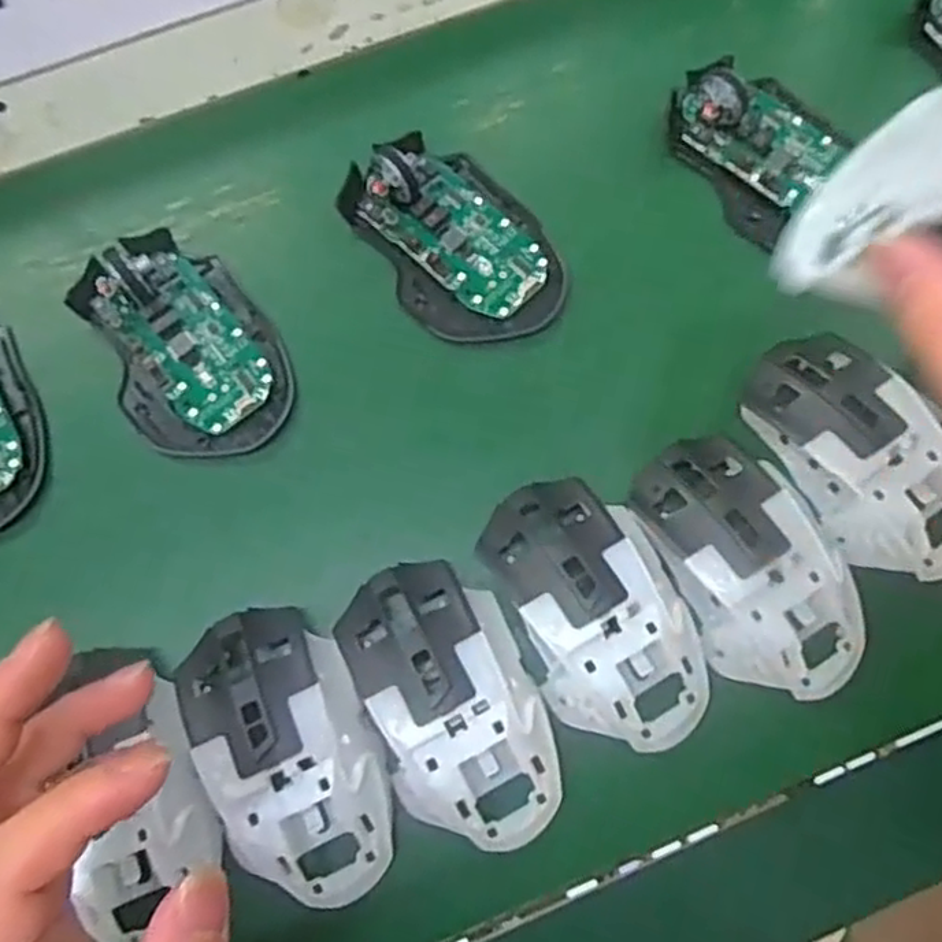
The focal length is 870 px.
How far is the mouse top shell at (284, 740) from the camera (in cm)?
33.8
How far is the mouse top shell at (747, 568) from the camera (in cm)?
35.9
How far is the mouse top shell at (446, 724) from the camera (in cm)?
34.6
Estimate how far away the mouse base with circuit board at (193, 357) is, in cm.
39.9
